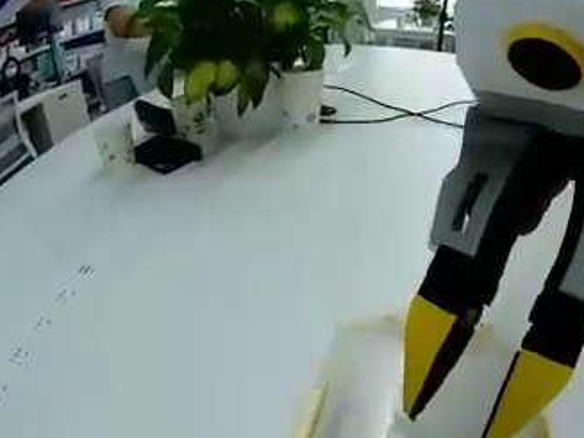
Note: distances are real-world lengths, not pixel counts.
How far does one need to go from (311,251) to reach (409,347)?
0.746 ft

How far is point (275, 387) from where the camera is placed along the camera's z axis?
242 mm

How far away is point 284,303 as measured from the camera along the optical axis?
0.31m

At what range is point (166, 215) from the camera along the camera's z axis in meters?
0.46

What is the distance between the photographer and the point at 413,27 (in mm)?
3177

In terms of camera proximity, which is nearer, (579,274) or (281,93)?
(579,274)

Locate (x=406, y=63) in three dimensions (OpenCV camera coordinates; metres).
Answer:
(0.370, -0.564, 1.224)

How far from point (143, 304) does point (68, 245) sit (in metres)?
0.20

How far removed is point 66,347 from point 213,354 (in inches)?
6.12

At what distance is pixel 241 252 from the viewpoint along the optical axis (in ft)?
1.22

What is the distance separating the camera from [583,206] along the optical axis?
0.11 meters

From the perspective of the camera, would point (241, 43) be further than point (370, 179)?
Yes

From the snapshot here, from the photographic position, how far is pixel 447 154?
534mm

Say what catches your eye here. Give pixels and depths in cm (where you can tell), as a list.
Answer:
- white table (125, 372): 26.5 cm
- yellow latches (308, 415)

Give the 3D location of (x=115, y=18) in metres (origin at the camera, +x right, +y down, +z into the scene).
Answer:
(-0.674, -0.721, 1.111)

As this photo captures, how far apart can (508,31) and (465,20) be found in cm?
1.5

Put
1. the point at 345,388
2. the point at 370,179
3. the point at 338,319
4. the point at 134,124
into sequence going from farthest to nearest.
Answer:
the point at 134,124
the point at 370,179
the point at 338,319
the point at 345,388

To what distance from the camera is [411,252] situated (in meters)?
0.34
